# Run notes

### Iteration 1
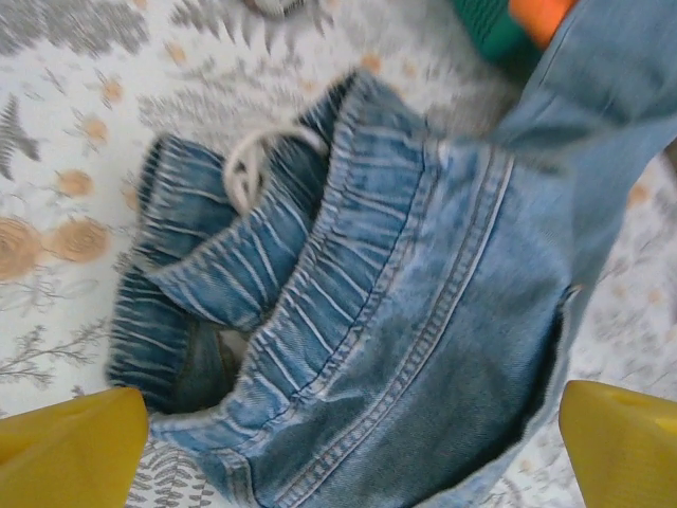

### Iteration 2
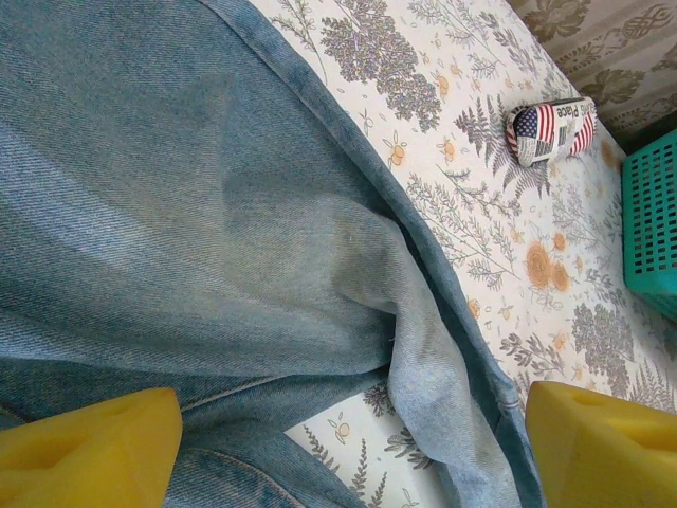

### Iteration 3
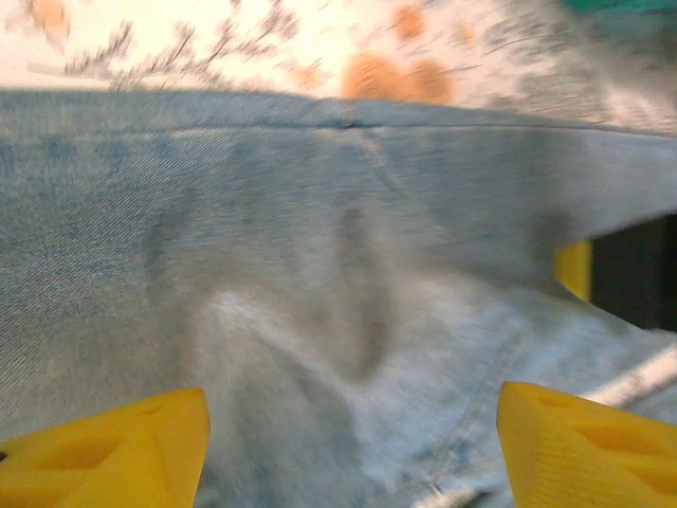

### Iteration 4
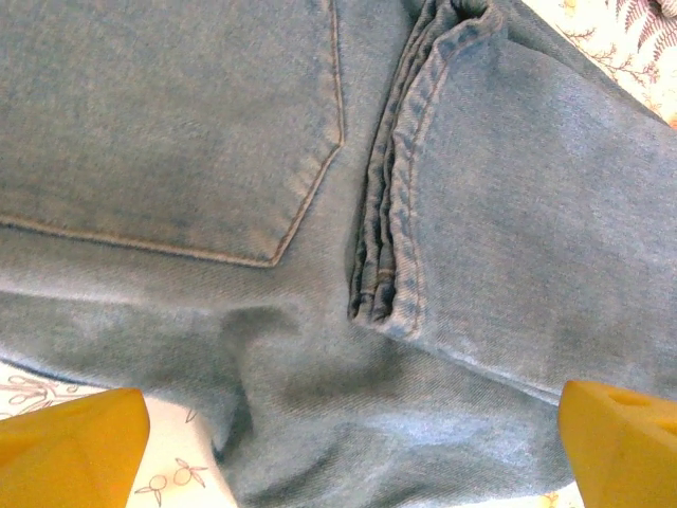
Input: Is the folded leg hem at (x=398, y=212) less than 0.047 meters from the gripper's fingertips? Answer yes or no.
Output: no
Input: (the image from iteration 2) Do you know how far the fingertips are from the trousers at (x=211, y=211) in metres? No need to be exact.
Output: approximately 0.13 meters
